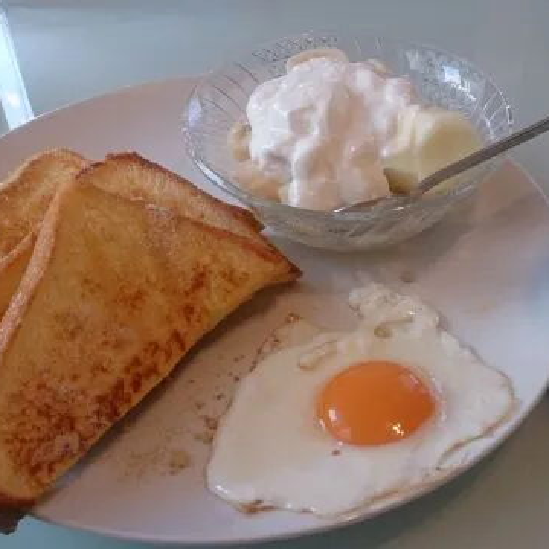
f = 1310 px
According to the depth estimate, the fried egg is 41.2 cm from the camera.
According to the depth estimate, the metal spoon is 46.9 cm from the camera.
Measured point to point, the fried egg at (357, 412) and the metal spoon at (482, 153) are 11.3 cm apart.
